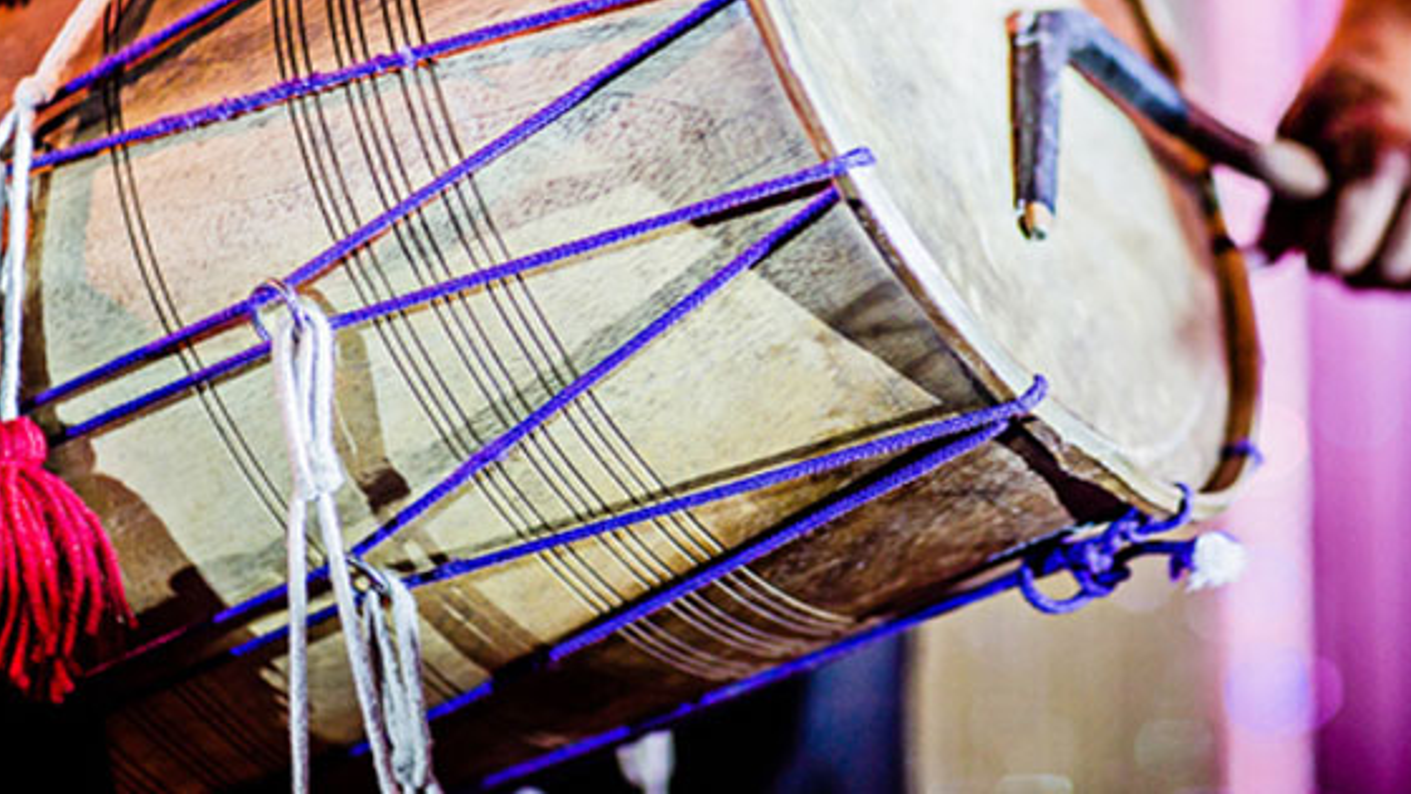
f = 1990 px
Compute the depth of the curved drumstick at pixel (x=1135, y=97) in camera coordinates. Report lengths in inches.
31.4 in
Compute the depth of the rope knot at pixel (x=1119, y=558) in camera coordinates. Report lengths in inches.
28.4 in
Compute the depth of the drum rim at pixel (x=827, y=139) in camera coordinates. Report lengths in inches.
22.8 in
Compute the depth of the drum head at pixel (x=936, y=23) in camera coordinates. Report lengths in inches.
27.6 in
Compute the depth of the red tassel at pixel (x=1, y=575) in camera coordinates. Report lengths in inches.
24.3 in
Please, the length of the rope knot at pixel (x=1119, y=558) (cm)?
7.9 cm
